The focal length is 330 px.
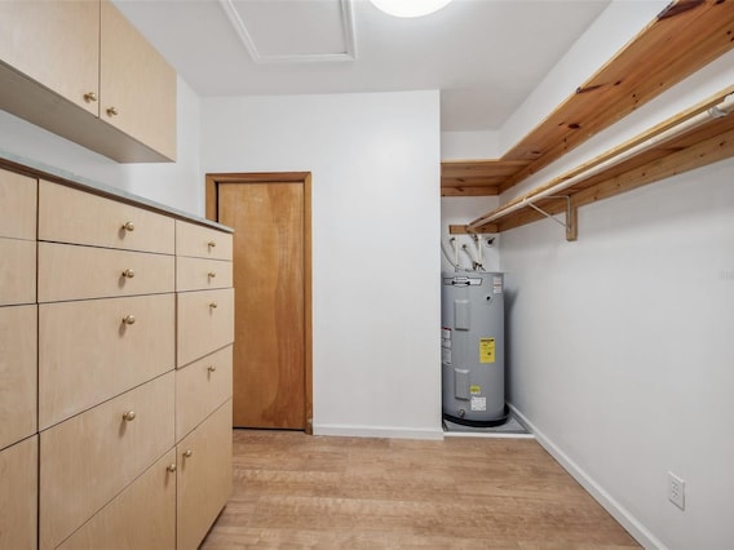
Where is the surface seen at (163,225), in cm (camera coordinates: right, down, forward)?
(-67, -16, 104)

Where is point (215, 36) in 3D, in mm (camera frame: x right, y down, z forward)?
(-832, -1298, 1738)

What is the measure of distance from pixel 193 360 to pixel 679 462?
1.86 m

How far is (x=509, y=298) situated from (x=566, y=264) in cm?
83

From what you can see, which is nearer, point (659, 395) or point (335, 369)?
point (659, 395)

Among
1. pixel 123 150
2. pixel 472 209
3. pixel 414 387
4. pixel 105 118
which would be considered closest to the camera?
pixel 105 118

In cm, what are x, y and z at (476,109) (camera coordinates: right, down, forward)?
(82, -126, 253)

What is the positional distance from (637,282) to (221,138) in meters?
2.64

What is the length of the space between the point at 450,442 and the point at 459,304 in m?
0.96

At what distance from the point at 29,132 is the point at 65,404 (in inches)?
45.6

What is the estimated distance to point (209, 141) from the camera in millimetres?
2368

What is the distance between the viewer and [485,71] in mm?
2084

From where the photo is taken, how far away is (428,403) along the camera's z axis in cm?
231

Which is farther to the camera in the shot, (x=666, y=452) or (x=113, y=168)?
(x=113, y=168)

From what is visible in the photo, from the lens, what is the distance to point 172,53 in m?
1.87

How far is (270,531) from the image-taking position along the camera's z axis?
1.41 meters

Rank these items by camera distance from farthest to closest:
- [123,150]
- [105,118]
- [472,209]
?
[472,209]
[123,150]
[105,118]

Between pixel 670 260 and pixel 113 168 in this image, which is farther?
pixel 113 168

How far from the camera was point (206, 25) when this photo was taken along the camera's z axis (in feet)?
5.41

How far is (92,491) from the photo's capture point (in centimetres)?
75

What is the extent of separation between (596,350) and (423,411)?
3.68 feet

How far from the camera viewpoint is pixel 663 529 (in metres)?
1.34

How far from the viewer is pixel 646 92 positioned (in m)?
1.45
